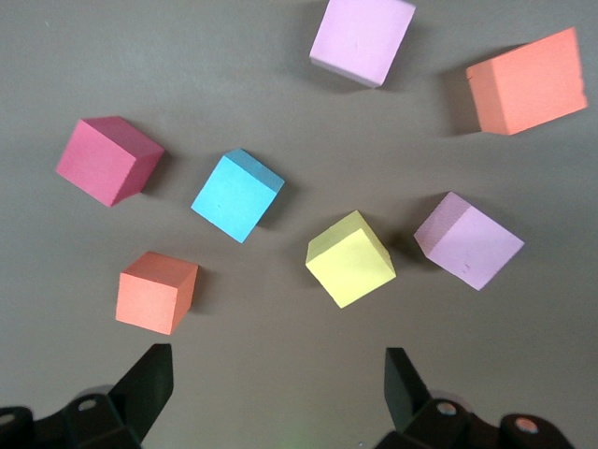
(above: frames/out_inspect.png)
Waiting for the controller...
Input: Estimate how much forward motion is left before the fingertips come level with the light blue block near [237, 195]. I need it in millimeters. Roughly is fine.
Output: approximately 174 mm
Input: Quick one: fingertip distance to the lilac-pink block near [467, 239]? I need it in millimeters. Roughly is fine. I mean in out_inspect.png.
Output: approximately 233 mm
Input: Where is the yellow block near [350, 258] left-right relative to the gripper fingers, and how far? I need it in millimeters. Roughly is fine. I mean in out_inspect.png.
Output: 56 mm right
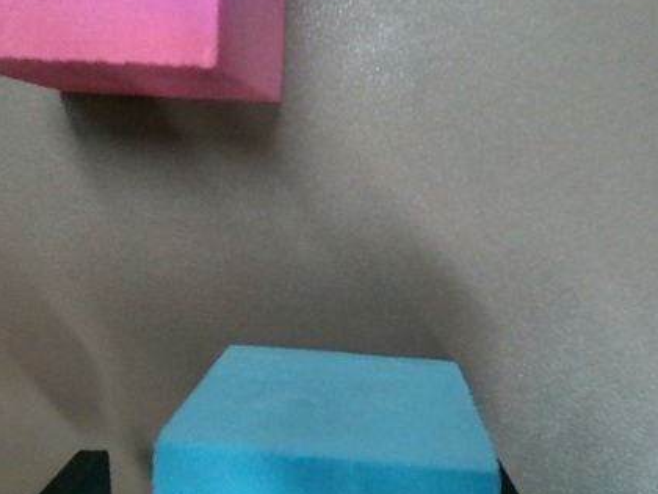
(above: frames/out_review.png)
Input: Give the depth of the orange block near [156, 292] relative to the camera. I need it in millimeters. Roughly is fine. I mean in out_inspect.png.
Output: approximately 371 mm
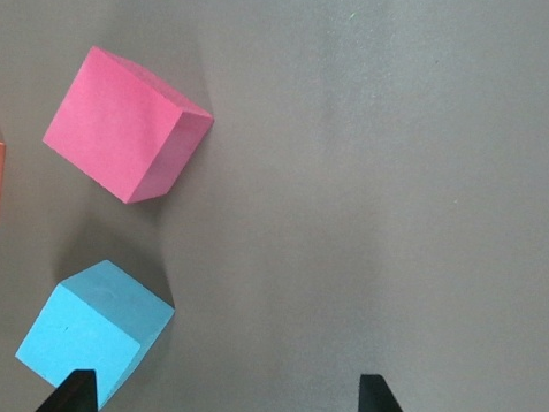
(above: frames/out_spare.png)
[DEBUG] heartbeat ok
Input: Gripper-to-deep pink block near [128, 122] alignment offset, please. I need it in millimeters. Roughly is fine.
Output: 57 mm left, then 111 mm up
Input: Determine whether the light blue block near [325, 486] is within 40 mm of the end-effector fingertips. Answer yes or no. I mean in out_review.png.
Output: no
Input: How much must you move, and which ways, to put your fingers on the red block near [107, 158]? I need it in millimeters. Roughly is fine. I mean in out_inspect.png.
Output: 167 mm left, then 111 mm up, then 175 mm forward
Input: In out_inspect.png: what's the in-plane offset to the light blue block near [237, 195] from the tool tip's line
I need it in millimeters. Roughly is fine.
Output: 49 mm left, then 78 mm up
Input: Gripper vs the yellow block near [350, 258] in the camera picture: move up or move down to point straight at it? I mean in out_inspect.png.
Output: up
